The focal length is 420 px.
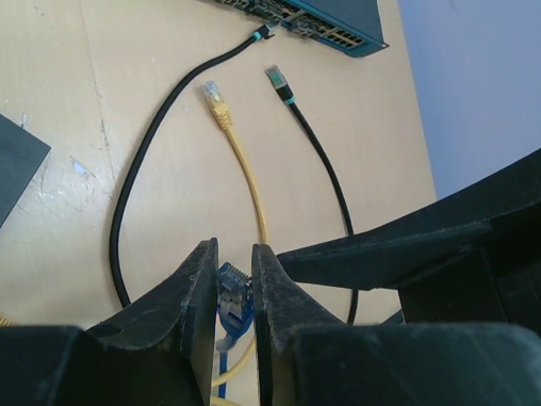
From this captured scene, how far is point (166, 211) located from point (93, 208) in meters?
0.060

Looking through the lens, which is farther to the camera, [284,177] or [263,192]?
[284,177]

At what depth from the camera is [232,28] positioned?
409 mm

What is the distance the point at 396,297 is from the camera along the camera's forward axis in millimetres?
572

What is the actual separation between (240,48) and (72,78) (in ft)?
0.582

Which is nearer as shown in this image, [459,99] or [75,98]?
[75,98]

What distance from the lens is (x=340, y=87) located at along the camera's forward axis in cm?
54.9

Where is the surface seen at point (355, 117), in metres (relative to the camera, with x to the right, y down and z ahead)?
(0.114, -0.115, 0.568)

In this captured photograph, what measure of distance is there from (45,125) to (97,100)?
4.3 cm

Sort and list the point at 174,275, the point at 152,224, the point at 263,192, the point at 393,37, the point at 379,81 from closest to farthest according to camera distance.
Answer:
the point at 174,275 < the point at 152,224 < the point at 263,192 < the point at 379,81 < the point at 393,37

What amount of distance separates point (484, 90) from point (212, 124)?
0.526 m

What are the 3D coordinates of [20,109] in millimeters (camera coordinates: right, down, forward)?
(-156, -59, 252)

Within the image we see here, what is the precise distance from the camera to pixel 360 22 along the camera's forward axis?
1.695 feet

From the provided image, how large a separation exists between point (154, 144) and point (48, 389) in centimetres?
30.6

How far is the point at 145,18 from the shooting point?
33.2 cm

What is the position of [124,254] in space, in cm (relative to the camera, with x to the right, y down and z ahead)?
(-10.4, 3.6, 29.1)

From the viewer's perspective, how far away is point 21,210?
9.65 inches

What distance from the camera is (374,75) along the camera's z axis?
62.7cm

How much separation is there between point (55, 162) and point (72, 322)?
4.08 inches

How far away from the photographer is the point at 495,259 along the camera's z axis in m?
0.175

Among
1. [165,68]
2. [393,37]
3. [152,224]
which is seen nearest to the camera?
[152,224]

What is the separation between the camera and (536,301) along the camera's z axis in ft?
0.524

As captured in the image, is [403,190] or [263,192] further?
[403,190]
